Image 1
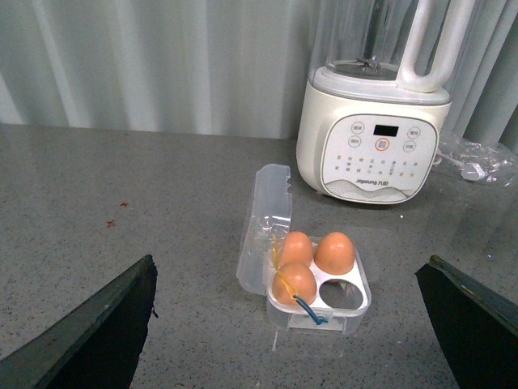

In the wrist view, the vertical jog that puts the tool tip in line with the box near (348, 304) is 17 cm down.
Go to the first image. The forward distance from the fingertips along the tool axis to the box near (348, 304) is 14 cm.
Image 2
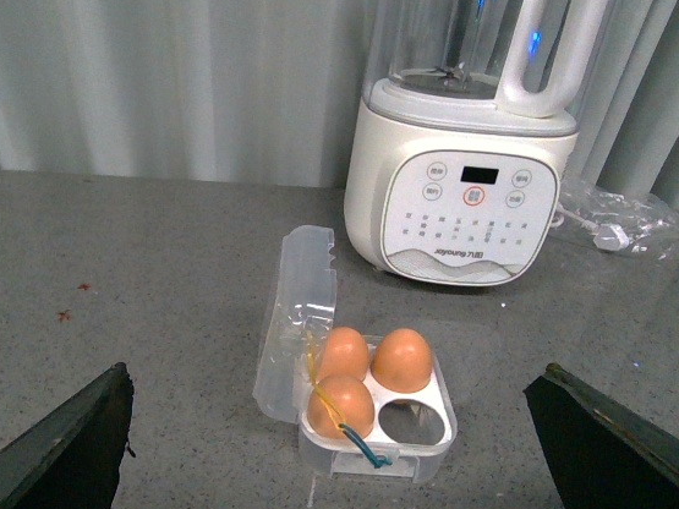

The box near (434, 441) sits 23 cm from the gripper's fingertips.
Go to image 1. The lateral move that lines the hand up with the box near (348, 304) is 8 cm to the right.
